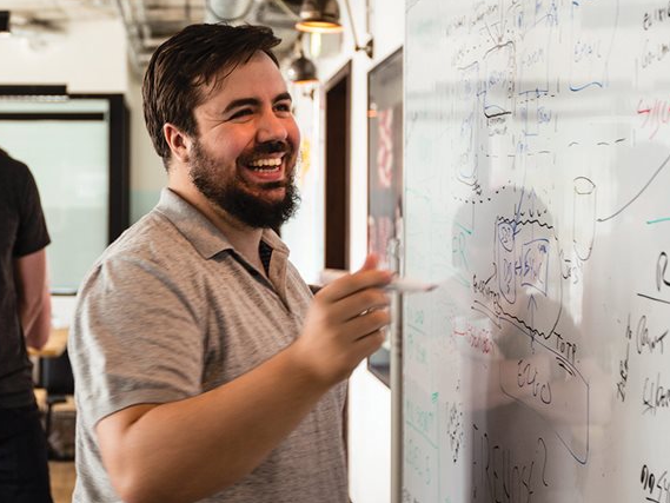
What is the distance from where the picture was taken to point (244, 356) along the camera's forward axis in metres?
1.35

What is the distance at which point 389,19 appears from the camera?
11.8 ft

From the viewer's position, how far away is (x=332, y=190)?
17.1ft

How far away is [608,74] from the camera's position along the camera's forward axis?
1.17 m

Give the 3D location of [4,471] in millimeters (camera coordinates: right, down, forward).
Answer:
(-942, 627, 2453)

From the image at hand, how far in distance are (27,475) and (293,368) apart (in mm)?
1630

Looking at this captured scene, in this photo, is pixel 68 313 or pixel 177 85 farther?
pixel 68 313

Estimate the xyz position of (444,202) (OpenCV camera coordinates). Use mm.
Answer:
(230, -104, 1839)

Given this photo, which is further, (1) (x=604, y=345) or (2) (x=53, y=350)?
(2) (x=53, y=350)

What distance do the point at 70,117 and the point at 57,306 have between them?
1.78m

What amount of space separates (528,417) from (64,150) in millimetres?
7469

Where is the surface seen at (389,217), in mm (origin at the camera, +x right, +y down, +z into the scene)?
(222, -140, 3590)

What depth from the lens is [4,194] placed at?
8.47 feet

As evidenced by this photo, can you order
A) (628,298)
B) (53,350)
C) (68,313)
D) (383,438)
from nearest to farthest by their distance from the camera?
(628,298), (383,438), (53,350), (68,313)

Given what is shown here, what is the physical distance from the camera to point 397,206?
11.2 ft

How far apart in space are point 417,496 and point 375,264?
3.24 ft

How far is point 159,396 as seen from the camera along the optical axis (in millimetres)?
1181

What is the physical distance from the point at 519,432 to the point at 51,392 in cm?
555

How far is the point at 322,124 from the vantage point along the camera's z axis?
17.4 ft

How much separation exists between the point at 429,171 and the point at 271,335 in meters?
0.69

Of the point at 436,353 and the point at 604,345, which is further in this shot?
the point at 436,353

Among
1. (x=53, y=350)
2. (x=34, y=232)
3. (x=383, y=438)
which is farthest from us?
(x=53, y=350)

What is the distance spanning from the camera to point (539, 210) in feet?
4.55
